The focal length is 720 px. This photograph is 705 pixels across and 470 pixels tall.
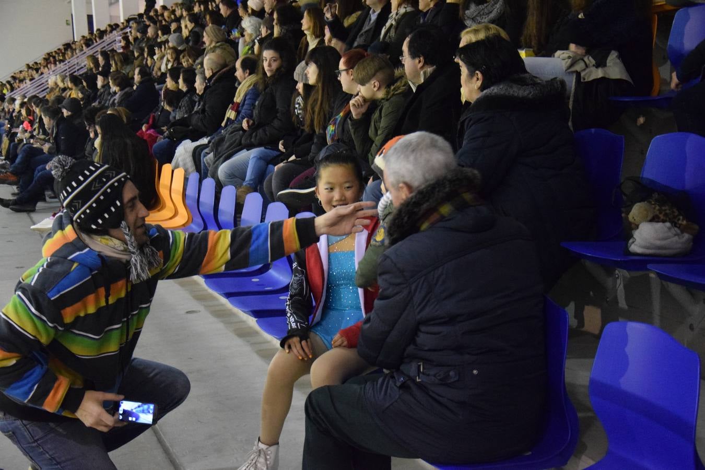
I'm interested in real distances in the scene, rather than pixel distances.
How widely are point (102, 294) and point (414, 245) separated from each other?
844 millimetres

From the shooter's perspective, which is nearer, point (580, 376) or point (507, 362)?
point (507, 362)

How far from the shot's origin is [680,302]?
108 inches

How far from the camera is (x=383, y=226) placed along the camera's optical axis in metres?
1.97

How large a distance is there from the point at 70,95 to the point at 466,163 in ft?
36.7

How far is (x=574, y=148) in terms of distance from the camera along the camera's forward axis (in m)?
2.72

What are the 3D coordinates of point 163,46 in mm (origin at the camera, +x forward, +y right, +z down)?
(11383, -2973, -2973)

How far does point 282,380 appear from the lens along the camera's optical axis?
2.33 metres

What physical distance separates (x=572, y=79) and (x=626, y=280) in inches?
35.4

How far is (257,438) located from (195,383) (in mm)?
891

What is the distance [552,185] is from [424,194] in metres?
1.04

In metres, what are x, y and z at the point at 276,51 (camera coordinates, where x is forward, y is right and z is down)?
(5.65, -0.59, -1.44)

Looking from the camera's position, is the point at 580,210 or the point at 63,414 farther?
the point at 580,210

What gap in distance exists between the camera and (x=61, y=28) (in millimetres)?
27234

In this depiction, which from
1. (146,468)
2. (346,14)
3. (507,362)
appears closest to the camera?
(507,362)

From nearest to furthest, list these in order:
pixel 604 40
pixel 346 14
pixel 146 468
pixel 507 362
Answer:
pixel 507 362 < pixel 146 468 < pixel 604 40 < pixel 346 14

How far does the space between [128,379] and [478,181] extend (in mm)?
1238

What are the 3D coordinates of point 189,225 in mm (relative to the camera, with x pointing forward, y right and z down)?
(5215, -1174, -66)

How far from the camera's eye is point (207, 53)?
24.0 feet

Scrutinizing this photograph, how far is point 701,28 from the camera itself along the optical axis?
2.94 metres

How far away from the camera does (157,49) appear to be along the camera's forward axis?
11.8m

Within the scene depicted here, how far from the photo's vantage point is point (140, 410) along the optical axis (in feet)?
6.17

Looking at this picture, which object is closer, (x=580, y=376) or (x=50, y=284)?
(x=50, y=284)
